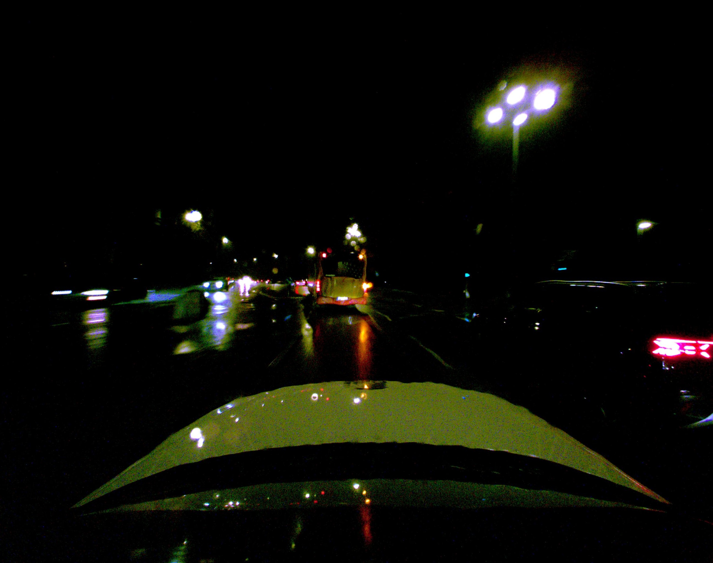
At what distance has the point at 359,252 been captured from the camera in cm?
1339

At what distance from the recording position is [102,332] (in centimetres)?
717

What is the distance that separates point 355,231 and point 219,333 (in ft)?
109

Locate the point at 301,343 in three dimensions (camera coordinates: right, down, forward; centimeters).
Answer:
(-149, 157, 664)

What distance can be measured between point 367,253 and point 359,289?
1867 mm

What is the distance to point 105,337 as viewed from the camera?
6487 mm

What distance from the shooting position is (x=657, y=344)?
8.03 ft

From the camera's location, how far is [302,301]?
19.2m

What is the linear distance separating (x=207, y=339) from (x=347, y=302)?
7.15 metres

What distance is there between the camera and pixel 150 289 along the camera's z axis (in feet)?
55.7

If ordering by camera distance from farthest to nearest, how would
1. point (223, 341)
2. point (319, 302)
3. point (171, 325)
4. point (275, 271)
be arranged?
point (275, 271)
point (319, 302)
point (171, 325)
point (223, 341)

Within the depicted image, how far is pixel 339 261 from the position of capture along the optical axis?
42.9 feet

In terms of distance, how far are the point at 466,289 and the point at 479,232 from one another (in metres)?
8.06

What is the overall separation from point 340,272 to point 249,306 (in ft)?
18.0

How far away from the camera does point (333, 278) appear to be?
12982mm

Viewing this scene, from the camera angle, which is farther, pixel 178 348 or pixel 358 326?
pixel 358 326

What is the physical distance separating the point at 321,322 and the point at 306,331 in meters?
4.84

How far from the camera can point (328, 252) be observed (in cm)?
1292

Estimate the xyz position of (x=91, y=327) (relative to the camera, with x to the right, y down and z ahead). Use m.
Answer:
(-7.94, 1.37, 7.84)

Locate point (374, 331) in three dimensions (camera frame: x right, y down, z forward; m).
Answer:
(0.41, 1.57, 8.14)

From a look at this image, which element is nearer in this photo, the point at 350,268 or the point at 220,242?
the point at 350,268

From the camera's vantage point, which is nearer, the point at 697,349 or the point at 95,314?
the point at 697,349

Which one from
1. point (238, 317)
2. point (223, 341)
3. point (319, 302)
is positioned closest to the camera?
point (223, 341)
